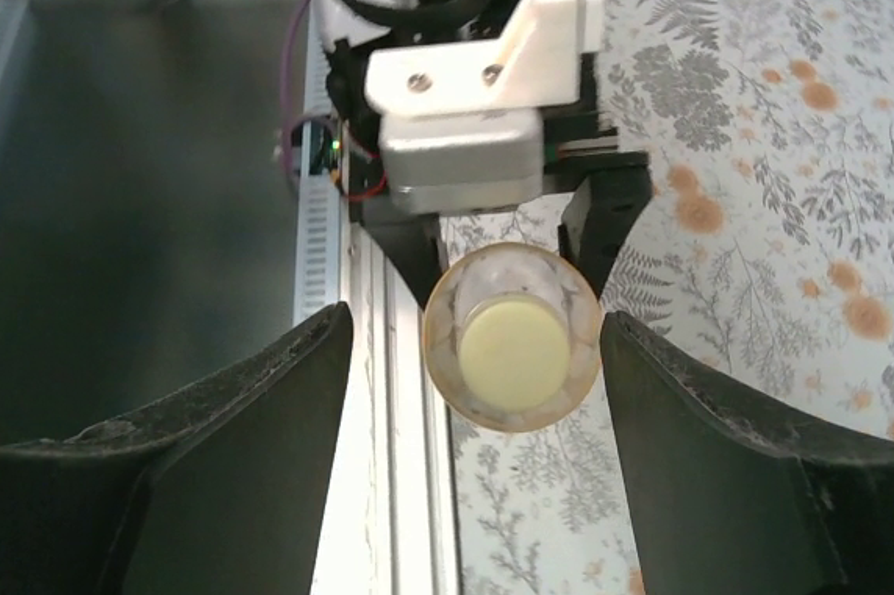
the pale yellow bottle cap at (513, 352) lateral position vs fingertips - right by 1.0 centimeters
